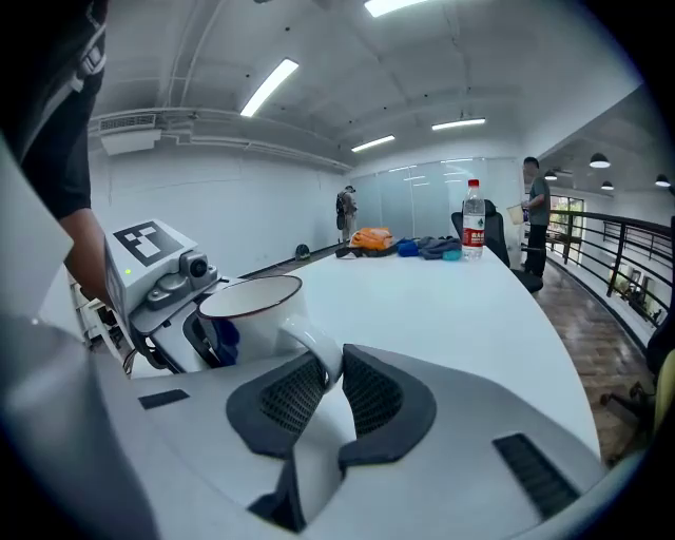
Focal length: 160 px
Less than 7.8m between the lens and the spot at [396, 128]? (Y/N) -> Y
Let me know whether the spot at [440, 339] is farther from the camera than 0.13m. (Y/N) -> Y
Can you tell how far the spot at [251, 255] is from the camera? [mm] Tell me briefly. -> The camera is separated from the spot at [251, 255] by 3523mm.
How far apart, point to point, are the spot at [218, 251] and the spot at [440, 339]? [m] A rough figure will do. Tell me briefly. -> The actual distance between the spot at [218, 251] and the spot at [440, 339] is close to 3.83m.
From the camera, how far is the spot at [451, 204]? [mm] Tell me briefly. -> The estimated depth of the spot at [451, 204] from the camera is 3786mm.
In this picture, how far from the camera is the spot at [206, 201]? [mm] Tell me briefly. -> The z-distance from the camera to the spot at [206, 201] is 2622mm.
